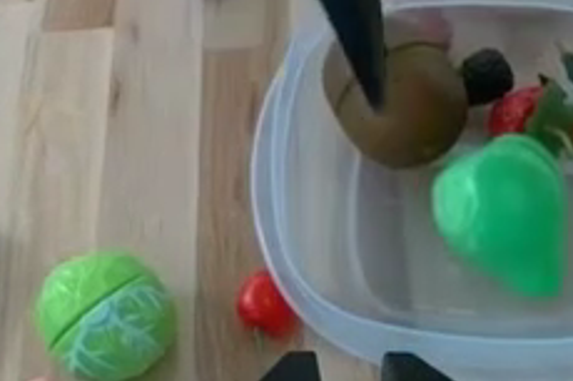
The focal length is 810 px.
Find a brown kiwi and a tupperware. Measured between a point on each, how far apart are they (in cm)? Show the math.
Brown kiwi: pixel (402, 133), depth ≈ 32.7 cm
Tupperware: pixel (387, 295), depth ≈ 32.3 cm
Difference in the image plane ≈ 6.6 cm
Depth difference = 32.7 − 32.3 = 0.4 cm
Straight-line distance = √(difference in the image plane² + depth difference²) = √(6.6² + 0.4²) = 6.6 cm
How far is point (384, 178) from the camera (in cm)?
34.6
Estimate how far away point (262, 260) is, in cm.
33.4
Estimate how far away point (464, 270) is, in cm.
32.5
